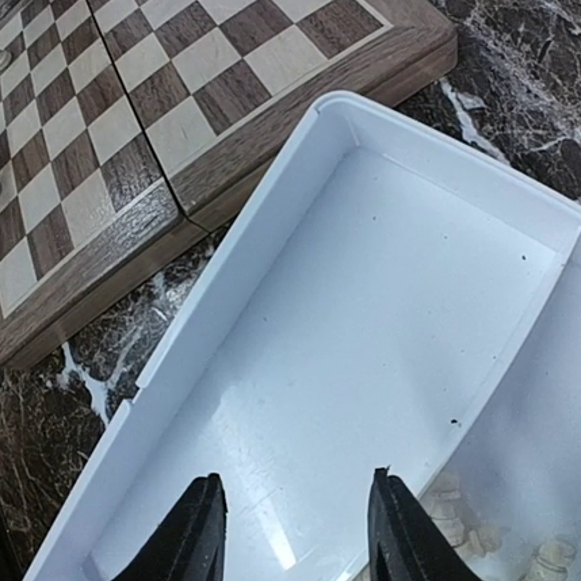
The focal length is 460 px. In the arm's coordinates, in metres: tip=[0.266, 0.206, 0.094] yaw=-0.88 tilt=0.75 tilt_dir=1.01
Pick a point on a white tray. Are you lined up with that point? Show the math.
White tray: at (398, 287)
Going straight down, the gripper lands at: (356, 448)
Offset right in the image: about 0.019 m
Offset up in the image: about 0.062 m
Image right, in the arm's axes = (cos(yaw), sin(yaw)) = (cos(-0.88), sin(-0.88)) = (0.637, -0.771)
Image up, in the arm's axes = (-sin(yaw), cos(yaw)) = (0.771, 0.637)
Move = offset right * image right + offset up * image up = 0.019 * (0.637, -0.771) + 0.062 * (0.771, 0.637) = (0.060, 0.025) m
New position = tip + move = (0.266, 0.206) + (0.060, 0.025) = (0.326, 0.231) m
Length of the move = sqrt(0.060^2 + 0.025^2) = 0.065 m
Lined up (within 0.02 m)? 0.065 >= 0.02, so no
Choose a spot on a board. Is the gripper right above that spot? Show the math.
Board: at (169, 61)
Going straight down, the gripper lands at: (356, 448)
Offset right in the image: about -0.083 m
Offset up in the image: about 0.182 m
Image right, in the arm's axes = (cos(yaw), sin(yaw)) = (cos(-0.88), sin(-0.88)) = (0.637, -0.771)
Image up, in the arm's axes = (-sin(yaw), cos(yaw)) = (0.771, 0.637)
Move = offset right * image right + offset up * image up = -0.083 * (0.637, -0.771) + 0.182 * (0.771, 0.637) = (0.087, 0.180) m
New position = tip + move = (0.266, 0.206) + (0.087, 0.180) = (0.353, 0.386) m
Length of the move = sqrt(0.087^2 + 0.180^2) = 0.200 m
Lined up (within 0.02 m)? 0.200 >= 0.02, so no
